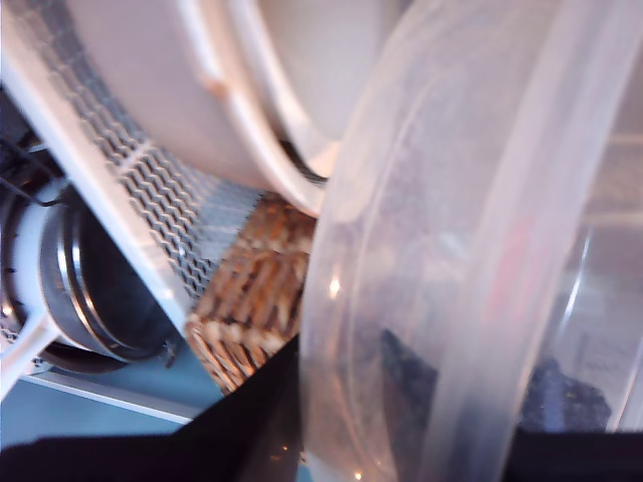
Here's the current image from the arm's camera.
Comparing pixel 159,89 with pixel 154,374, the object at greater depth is pixel 154,374.
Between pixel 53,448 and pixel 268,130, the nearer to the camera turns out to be pixel 53,448.
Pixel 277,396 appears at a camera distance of 3.7 in.
